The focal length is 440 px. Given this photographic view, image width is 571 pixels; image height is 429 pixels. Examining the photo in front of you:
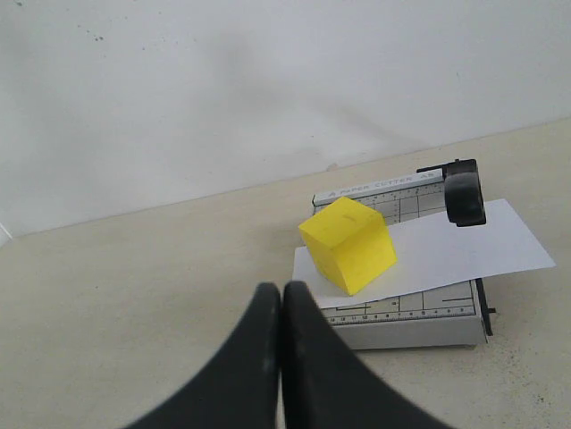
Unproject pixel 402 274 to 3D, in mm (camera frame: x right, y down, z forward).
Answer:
(109, 56, 414)

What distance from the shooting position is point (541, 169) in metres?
0.524

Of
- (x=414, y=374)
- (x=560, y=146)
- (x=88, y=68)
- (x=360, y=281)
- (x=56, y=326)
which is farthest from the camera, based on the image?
(x=88, y=68)

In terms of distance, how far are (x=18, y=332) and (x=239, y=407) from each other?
768mm

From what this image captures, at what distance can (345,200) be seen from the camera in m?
0.447

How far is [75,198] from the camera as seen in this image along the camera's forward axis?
0.929 m

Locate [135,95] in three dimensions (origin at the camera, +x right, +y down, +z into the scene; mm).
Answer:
(-252, -200, 734)

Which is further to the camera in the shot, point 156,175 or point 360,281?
point 156,175

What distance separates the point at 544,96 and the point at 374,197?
269mm

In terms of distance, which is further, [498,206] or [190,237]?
[190,237]

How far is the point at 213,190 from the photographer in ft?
2.701

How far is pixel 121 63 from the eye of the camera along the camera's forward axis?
2.307 ft

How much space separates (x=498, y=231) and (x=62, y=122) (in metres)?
0.748

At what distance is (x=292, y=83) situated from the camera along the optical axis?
2.143 feet

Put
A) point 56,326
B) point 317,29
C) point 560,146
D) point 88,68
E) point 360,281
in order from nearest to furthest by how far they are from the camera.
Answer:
point 360,281
point 560,146
point 317,29
point 56,326
point 88,68

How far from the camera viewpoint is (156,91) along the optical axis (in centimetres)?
71.9

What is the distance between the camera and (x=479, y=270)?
0.384 meters

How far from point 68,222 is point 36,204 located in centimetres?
7.8

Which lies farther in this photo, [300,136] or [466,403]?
[300,136]

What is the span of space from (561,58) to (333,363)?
0.617m

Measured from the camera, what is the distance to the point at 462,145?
0.635m

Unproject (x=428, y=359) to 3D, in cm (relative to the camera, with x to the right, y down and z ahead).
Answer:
(12.0, 12.2, 37.9)

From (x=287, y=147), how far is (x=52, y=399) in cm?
47.1
